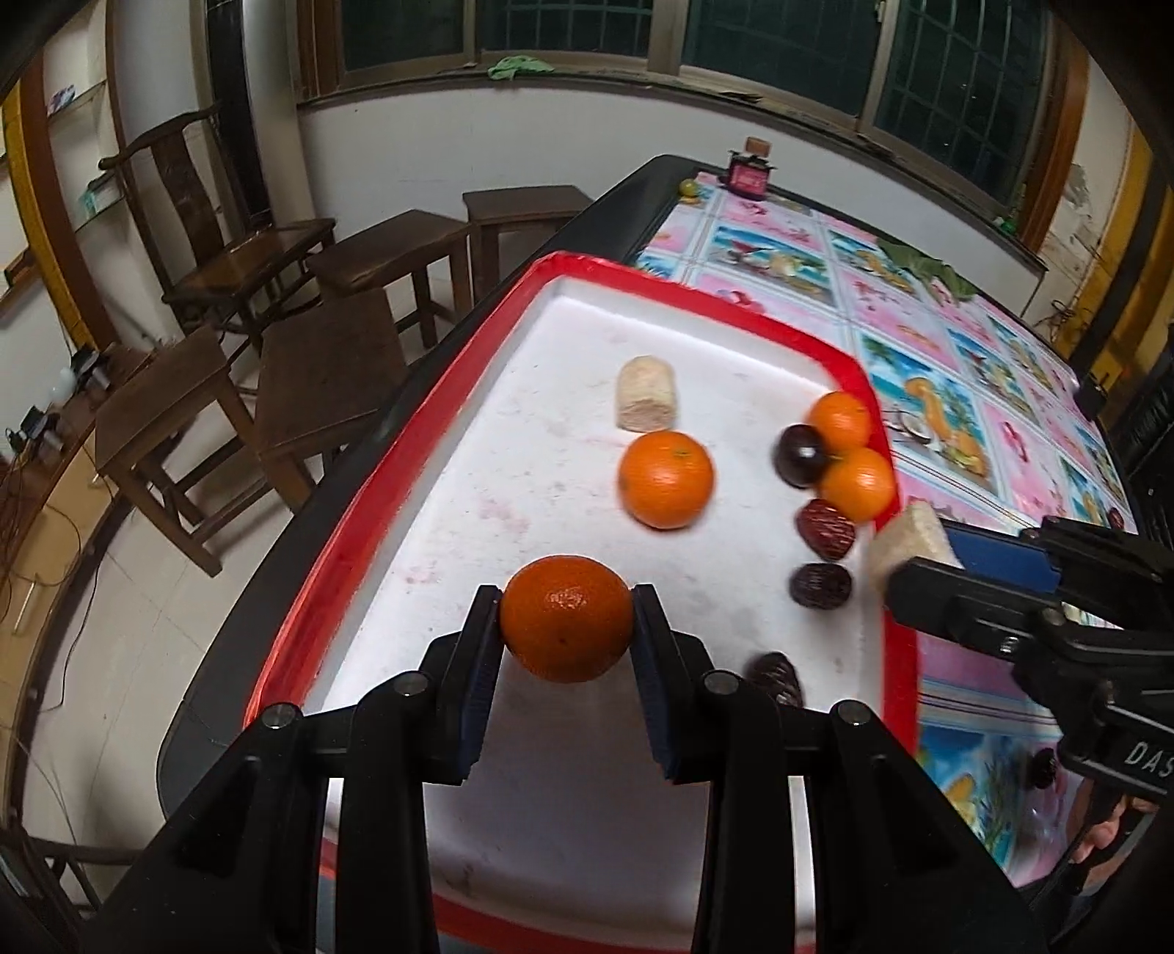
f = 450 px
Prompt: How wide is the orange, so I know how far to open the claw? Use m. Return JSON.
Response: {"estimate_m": 0.032}

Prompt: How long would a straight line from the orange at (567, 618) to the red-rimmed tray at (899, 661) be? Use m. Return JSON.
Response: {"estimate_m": 0.138}

